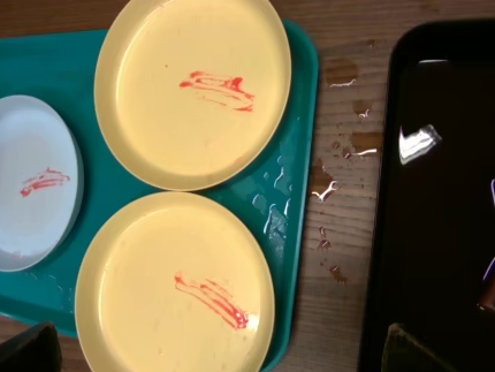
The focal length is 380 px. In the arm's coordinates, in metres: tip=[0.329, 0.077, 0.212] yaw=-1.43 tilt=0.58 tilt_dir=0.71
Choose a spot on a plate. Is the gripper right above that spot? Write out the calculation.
Plate: at (175, 294)
Going straight down, the gripper lands at: (310, 262)
Error right in the image ≈ -0.114 m
Error up in the image ≈ -0.030 m
Image right, in the arm's axes = (cos(yaw), sin(yaw)) = (cos(-1.43), sin(-1.43)) = (0.140, -0.990)
Image up, in the arm's axes = (-sin(yaw), cos(yaw)) = (0.990, 0.140)
Move = error right · image right + error up · image up = -0.114 · (0.140, -0.990) + (-0.030) · (0.990, 0.140) = (-0.046, 0.109) m
Goal = tip + move = (0.329, 0.077) + (-0.046, 0.109) = (0.283, 0.186) m
Distance to move = √((-0.046)² + 0.109²) = 0.118 m
Lined up (within 0.02 m)? 0.118 ≥ 0.02, so no
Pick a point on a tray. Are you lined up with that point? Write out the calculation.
Tray: at (40, 67)
Going straight down, the gripper lands at: (310, 262)
Error right in the image ≈ -0.292 m
Error up in the image ≈ 0.203 m
Image right, in the arm's axes = (cos(yaw), sin(yaw)) = (cos(-1.43), sin(-1.43)) = (0.140, -0.990)
Image up, in the arm's axes = (-sin(yaw), cos(yaw)) = (0.990, 0.140)
Move = error right · image right + error up · image up = -0.292 · (0.140, -0.990) + 0.203 · (0.990, 0.140) = (0.160, 0.318) m
Goal = tip + move = (0.329, 0.077) + (0.160, 0.318) = (0.489, 0.395) m
Distance to move = √(0.160² + 0.318²) = 0.356 m
Lined up (within 0.02 m)? 0.356 ≥ 0.02, so no
